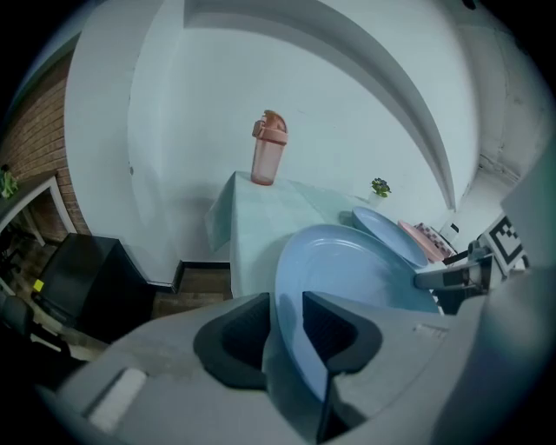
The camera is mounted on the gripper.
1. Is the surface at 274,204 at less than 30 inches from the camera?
yes
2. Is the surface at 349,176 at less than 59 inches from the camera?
yes
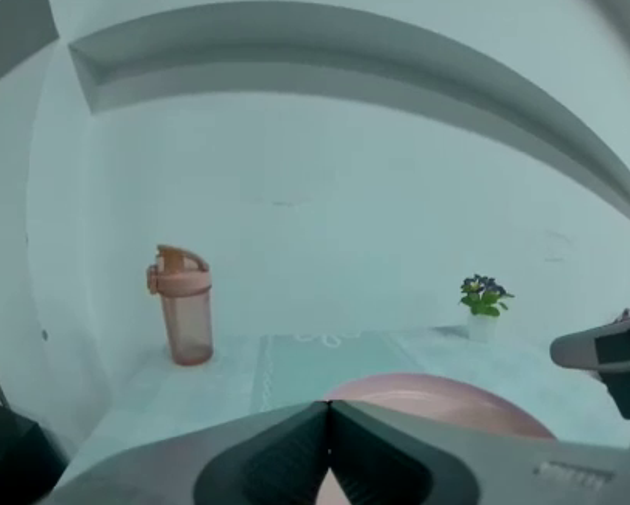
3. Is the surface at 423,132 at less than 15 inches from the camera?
no
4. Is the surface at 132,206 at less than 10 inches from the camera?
no
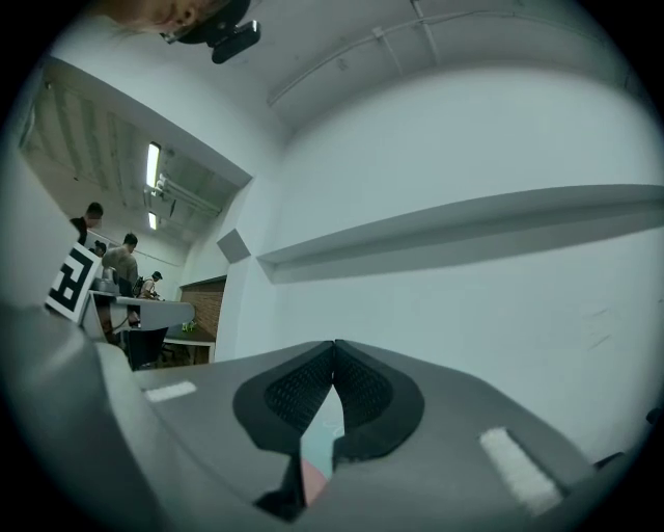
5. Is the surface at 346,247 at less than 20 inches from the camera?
no
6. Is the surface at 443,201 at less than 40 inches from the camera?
yes
